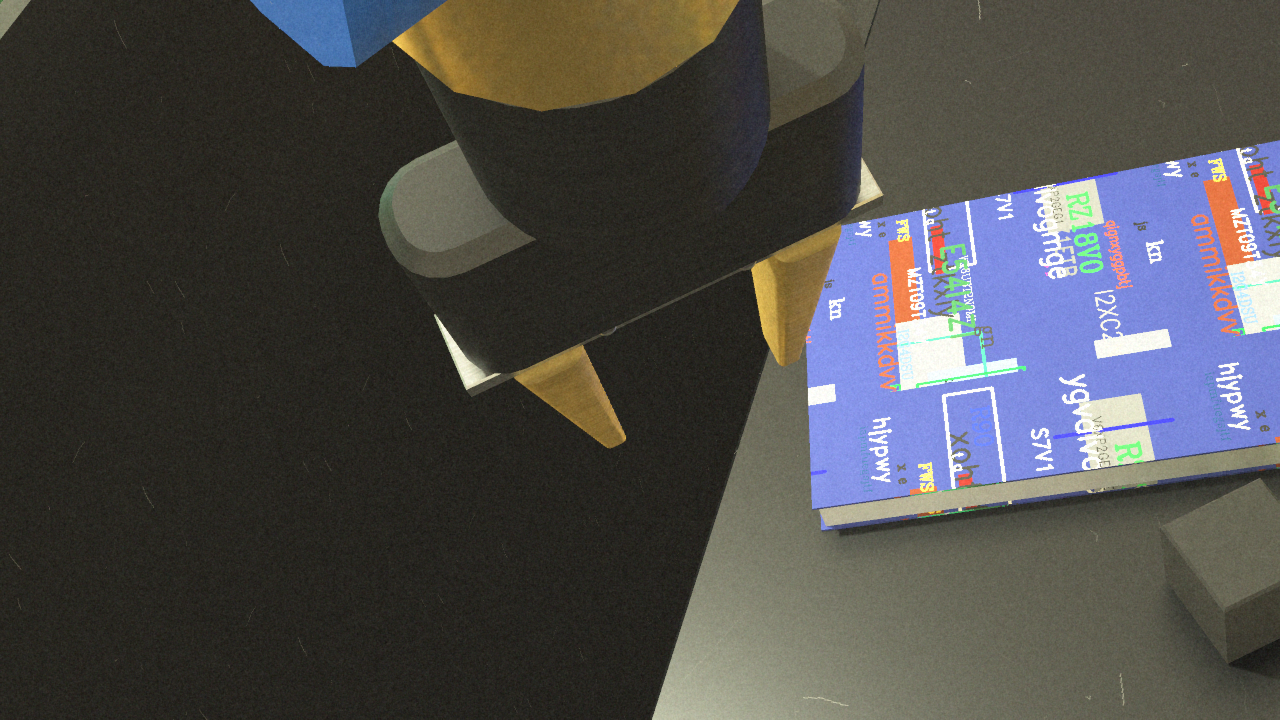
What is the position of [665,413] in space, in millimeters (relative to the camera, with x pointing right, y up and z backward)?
(24, -51, -1413)

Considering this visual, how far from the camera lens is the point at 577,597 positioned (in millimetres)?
1267

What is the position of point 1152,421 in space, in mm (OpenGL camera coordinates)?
(192, -23, -553)

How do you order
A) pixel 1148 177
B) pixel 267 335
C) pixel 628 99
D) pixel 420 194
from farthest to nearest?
pixel 267 335 > pixel 1148 177 > pixel 420 194 > pixel 628 99

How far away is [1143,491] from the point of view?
0.555m

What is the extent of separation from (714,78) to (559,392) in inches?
5.30

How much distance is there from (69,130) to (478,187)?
546 mm

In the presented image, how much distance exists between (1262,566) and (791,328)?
0.683 feet

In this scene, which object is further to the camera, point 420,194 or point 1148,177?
point 1148,177

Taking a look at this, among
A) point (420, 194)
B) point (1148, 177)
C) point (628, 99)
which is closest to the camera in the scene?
point (628, 99)

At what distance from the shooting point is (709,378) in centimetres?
150.6

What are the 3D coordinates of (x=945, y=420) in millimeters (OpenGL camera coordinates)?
(121, -24, -583)

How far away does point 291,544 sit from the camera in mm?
917

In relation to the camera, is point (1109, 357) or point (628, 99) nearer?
point (628, 99)

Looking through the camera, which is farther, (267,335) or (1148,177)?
(267,335)

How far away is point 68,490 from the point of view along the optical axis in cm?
75.4

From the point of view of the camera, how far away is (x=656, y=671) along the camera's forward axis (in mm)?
1423

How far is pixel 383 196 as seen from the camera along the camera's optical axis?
275 millimetres

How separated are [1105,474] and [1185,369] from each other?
52 millimetres

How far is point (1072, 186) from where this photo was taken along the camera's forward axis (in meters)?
0.637

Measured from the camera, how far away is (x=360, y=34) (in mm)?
142

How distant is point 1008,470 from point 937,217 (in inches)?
5.47

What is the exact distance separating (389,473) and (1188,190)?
0.579 metres
